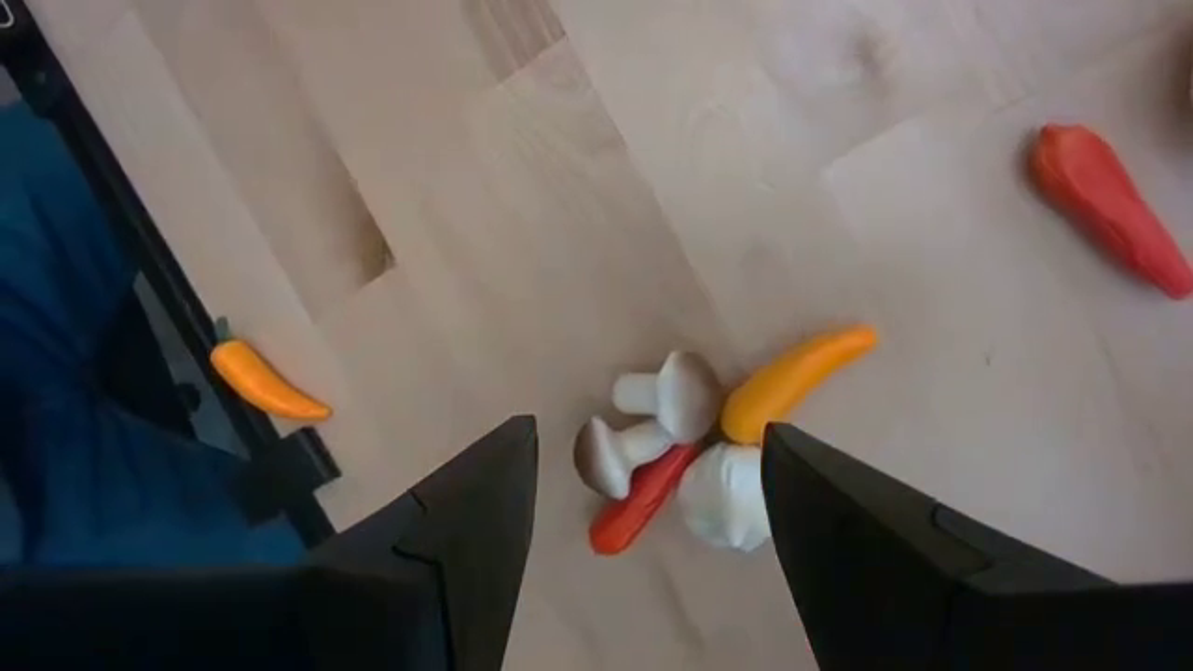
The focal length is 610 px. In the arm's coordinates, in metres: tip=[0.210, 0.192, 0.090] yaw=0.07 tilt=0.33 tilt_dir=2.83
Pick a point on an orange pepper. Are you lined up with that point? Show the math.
Orange pepper: pixel (793, 379)
Where the gripper would land: (722, 330)
Error right in the image ≈ 0.023 m
Error up in the image ≈ -0.012 m
Image right, in the arm's axes = (cos(yaw), sin(yaw)) = (cos(0.07), sin(0.07)) = (0.998, 0.070)
Image up, in the arm's axes = (-sin(yaw), cos(yaw)) = (-0.070, 0.998)
Move = error right · image right + error up · image up = 0.023 · (0.998, 0.070) + (-0.012) · (-0.070, 0.998) = (0.024, -0.010) m
Target = tip + move = (0.210, 0.192) + (0.024, -0.010) = (0.234, 0.182) m
Distance to move = √(0.024² + (-0.010)²) = 0.026 m
Lined up (within 0.02 m)? 0.026 ≥ 0.02, so no
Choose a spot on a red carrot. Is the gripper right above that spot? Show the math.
Red carrot: pixel (1113, 207)
Where the gripper would land: (722, 330)
Error right in the image ≈ 0.100 m
Error up in the image ≈ 0.041 m
Image right, in the arm's axes = (cos(yaw), sin(yaw)) = (cos(0.07), sin(0.07)) = (0.998, 0.070)
Image up, in the arm's axes = (-sin(yaw), cos(yaw)) = (-0.070, 0.998)
Move = error right · image right + error up · image up = 0.100 · (0.998, 0.070) + 0.041 · (-0.070, 0.998) = (0.097, 0.048) m
Target = tip + move = (0.210, 0.192) + (0.097, 0.048) = (0.307, 0.240) m
Distance to move = √(0.097² + 0.048²) = 0.108 m
Lined up (within 0.02 m)? 0.108 ≥ 0.02, so no
